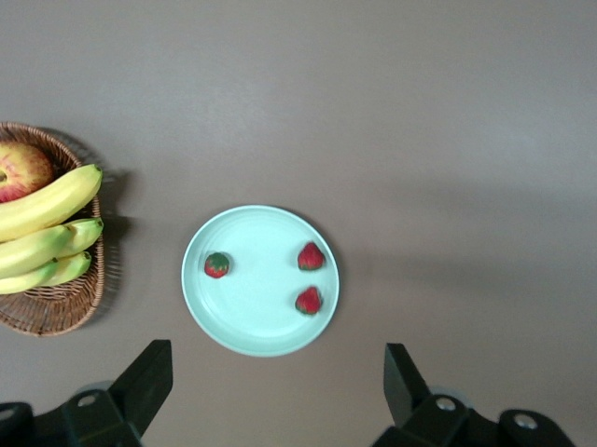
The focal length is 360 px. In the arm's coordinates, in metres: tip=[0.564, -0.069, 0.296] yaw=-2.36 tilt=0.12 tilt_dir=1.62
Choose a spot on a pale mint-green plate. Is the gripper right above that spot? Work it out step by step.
Pale mint-green plate: pixel (245, 309)
Where the gripper would land: (311, 238)
Error right in the picture ≈ -0.088 m
Error up in the picture ≈ -0.100 m
Picture right, in the arm's axes = (cos(yaw), sin(yaw)) = (cos(-2.36), sin(-2.36)) = (-0.710, -0.704)
Picture up, in the arm's axes = (-sin(yaw), cos(yaw)) = (0.704, -0.710)
Move = error right · picture right + error up · picture up = -0.088 · (-0.710, -0.704) + (-0.100) · (0.704, -0.710) = (-0.008, 0.133) m
New position = tip + move = (0.564, -0.069) + (-0.008, 0.133) = (0.556, 0.064) m
Distance to move = √((-0.008)² + 0.133²) = 0.133 m
Lined up (within 0.02 m)? 0.133 ≥ 0.02, so no
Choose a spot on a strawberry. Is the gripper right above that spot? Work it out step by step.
Strawberry: pixel (310, 260)
Where the gripper would land: (311, 238)
Error right in the picture ≈ -0.001 m
Error up in the picture ≈ -0.025 m
Picture right, in the arm's axes = (cos(yaw), sin(yaw)) = (cos(-2.36), sin(-2.36)) = (-0.710, -0.704)
Picture up, in the arm's axes = (-sin(yaw), cos(yaw)) = (0.704, -0.710)
Move = error right · picture right + error up · picture up = -0.001 · (-0.710, -0.704) + (-0.025) · (0.704, -0.710) = (-0.017, 0.018) m
New position = tip + move = (0.564, -0.069) + (-0.017, 0.018) = (0.547, -0.051) m
Distance to move = √((-0.017)² + 0.018²) = 0.025 m
Lined up (within 0.02 m)? 0.025 ≥ 0.02, so no
